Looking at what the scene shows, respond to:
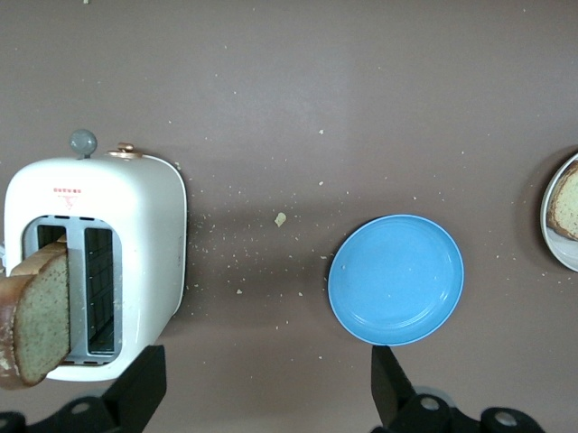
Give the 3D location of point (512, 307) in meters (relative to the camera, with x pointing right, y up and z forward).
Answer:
(0.350, -0.137, 0.550)

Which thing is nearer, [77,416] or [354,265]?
[77,416]

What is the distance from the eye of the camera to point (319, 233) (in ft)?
1.654

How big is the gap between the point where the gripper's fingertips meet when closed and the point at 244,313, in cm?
36.8

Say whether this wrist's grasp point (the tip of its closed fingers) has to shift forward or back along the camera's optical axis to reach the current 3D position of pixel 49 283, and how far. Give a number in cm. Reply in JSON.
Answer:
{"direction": "forward", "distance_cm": 13.5}

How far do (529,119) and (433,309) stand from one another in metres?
0.308

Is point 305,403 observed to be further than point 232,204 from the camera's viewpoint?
Yes

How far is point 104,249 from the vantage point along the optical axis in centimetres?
37.5

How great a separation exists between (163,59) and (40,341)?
0.348 metres

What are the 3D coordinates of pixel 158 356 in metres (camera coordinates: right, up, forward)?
(-0.055, -0.056, 0.143)

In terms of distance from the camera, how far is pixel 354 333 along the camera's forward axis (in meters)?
0.512

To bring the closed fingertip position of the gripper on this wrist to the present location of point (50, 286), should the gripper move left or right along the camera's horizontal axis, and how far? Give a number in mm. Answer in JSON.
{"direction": "left", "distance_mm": 199}

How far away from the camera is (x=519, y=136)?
19.61 inches

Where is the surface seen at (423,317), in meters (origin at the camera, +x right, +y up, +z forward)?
(0.200, -0.147, 0.532)

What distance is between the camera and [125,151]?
1.404ft

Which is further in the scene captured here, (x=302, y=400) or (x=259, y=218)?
(x=302, y=400)

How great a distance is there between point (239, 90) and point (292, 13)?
0.387 ft

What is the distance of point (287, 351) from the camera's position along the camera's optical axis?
537 millimetres

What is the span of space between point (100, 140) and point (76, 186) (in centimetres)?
17.8

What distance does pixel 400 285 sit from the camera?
1.717ft

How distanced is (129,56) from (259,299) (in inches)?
14.61

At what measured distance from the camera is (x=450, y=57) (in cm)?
47.1

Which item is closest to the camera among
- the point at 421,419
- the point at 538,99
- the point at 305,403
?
the point at 421,419

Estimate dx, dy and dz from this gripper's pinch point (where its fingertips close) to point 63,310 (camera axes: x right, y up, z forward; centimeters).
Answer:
(-20.4, -2.2, 16.1)

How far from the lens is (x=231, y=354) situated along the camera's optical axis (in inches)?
20.90

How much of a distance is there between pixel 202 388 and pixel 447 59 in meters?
0.596

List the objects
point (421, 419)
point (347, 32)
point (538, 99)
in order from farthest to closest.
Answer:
point (538, 99) > point (347, 32) > point (421, 419)
